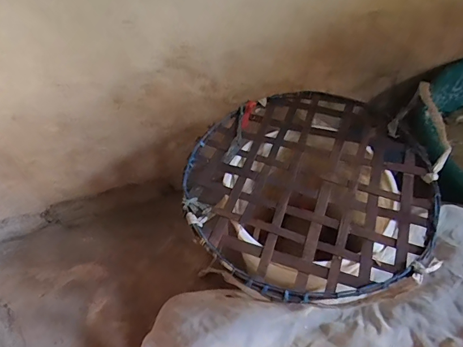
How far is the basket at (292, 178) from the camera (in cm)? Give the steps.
Opposite edges: (183, 199), (440, 199)
Real size ~ 35.4 cm
Size in pixels = 440 - 183 = 257 px
Focal length ~ 380 px
Distance from the camera = focal length * real size / size in pixels = 380 * 35.4 / 257 = 52.3 cm
